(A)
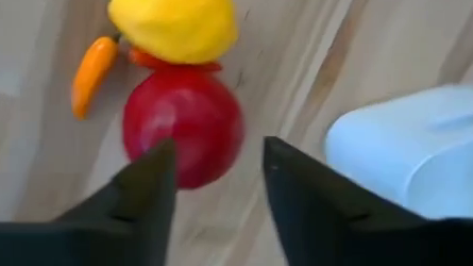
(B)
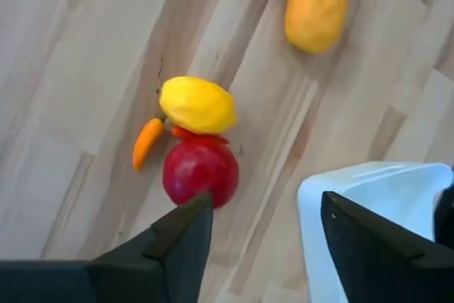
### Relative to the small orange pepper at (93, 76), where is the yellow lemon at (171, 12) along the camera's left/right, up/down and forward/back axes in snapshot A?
46 millimetres to the right, then 28 millimetres up, then 32 millimetres back

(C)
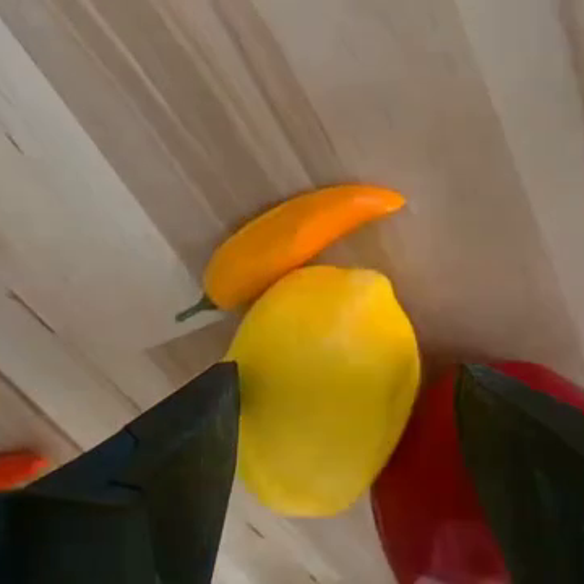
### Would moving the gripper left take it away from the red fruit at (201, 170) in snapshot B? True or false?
false

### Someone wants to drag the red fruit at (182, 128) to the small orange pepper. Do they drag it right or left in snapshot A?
left

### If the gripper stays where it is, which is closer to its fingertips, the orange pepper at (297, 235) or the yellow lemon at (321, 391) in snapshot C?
the yellow lemon

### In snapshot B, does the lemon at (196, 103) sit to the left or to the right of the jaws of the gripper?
left

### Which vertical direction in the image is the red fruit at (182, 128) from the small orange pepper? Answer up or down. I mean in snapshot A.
down

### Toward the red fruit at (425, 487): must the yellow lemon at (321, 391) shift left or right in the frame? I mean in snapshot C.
right

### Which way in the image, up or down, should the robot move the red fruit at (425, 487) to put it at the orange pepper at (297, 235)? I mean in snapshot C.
up

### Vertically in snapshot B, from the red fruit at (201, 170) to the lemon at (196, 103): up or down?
up

